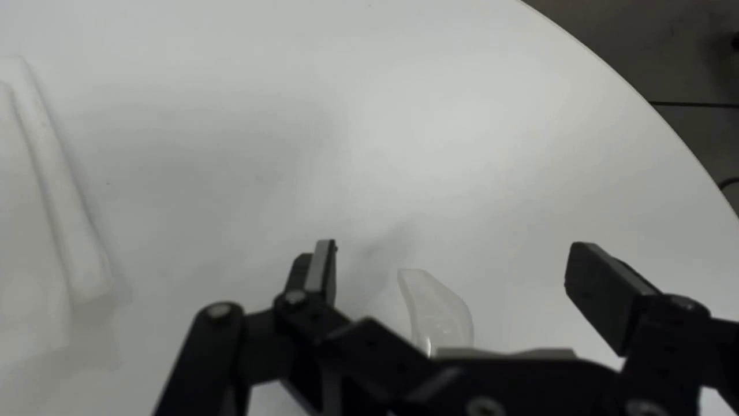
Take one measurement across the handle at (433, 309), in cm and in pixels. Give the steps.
Real size ≈ 3.8 cm
Endpoints: (409, 316), (464, 302)
Size in the image = √((464 - 409)² + (316 - 302)²) = 57 px
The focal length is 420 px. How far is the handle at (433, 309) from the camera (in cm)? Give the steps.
Depth = focal length · real size / size in the image = 420 · 3.8 / 57 = 28.0 cm
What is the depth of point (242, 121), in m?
0.262
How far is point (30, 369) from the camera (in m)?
0.240
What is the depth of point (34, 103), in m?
0.240
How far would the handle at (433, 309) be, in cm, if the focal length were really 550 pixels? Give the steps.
Depth = focal length · real size / size in the image = 550 · 3.8 / 57 = 36.7 cm
